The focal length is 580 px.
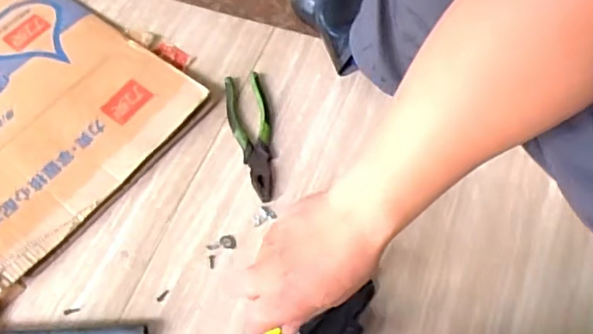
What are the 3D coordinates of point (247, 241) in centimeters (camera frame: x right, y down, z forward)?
(-5.9, 9.1, 70.5)

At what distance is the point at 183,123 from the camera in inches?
30.58

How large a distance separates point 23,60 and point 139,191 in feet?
0.919

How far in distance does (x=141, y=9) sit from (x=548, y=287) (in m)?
0.695

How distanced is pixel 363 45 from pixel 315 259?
0.368 metres

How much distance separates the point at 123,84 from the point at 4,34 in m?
0.221

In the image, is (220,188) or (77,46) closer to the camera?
(220,188)

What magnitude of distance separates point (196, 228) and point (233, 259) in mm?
63

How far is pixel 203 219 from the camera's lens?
0.721m

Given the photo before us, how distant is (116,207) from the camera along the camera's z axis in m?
0.736

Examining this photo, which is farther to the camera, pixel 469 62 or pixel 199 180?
pixel 199 180

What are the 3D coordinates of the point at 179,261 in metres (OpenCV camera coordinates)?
(-0.142, 0.114, 0.698)

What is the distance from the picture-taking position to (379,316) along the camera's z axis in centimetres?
64.0

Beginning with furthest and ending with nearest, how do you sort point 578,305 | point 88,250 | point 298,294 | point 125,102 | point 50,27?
point 50,27 → point 125,102 → point 88,250 → point 578,305 → point 298,294

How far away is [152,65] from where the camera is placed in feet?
2.650

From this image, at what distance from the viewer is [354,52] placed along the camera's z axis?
0.737 m

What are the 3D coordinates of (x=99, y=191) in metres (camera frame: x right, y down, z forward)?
(-0.248, 0.031, 0.724)

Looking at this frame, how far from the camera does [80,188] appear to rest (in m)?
0.729

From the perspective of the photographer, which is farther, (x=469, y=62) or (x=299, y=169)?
(x=299, y=169)

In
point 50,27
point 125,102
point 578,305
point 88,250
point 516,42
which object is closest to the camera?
point 516,42

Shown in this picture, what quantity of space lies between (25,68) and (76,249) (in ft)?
0.957

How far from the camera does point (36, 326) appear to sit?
664 millimetres

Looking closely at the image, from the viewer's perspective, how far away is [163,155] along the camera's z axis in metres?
0.768
